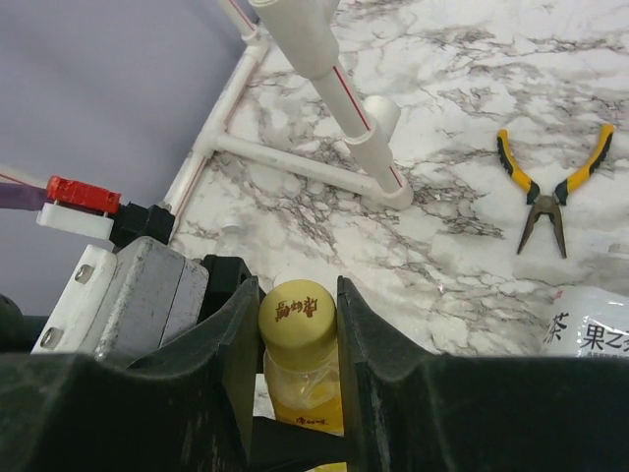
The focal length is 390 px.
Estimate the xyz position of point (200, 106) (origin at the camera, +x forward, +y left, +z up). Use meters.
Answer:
(0.748, 0.227, 0.257)

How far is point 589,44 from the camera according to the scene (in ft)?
1.469

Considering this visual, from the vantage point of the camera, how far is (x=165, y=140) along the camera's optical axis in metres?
0.711

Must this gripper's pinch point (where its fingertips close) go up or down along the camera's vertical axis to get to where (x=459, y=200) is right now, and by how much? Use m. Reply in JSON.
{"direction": "up", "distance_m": 0.066}

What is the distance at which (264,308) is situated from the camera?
13.5 centimetres

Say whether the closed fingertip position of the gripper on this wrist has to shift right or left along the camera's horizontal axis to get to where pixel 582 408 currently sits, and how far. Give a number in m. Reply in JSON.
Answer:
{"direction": "right", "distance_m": 0.027}

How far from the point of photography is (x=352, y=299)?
11.9 centimetres

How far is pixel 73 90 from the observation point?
562 millimetres

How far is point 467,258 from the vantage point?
17.20 inches

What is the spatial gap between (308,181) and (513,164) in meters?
0.273

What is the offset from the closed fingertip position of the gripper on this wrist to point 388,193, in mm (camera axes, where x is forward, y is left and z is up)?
(298, -88, 72)

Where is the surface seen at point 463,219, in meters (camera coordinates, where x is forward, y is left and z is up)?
(0.451, -0.171, 0.022)

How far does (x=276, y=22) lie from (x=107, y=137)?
0.515 meters

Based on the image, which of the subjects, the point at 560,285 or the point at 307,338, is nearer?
the point at 307,338

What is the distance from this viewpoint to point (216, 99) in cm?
76.9

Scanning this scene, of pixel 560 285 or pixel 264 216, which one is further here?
pixel 264 216

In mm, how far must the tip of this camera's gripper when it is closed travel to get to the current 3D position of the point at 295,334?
23

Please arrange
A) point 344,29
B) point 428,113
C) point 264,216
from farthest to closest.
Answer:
1. point 344,29
2. point 264,216
3. point 428,113

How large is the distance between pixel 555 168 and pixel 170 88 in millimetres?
619

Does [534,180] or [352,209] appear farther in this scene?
[352,209]

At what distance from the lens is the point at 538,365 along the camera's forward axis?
1.31 inches

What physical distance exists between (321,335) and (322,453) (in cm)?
9.0

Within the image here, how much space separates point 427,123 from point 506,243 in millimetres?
192

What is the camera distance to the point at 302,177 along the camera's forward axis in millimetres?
577

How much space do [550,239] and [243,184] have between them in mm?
439

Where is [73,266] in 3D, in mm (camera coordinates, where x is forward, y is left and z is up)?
(649, 416, -48)

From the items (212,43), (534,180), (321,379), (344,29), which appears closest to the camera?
(321,379)
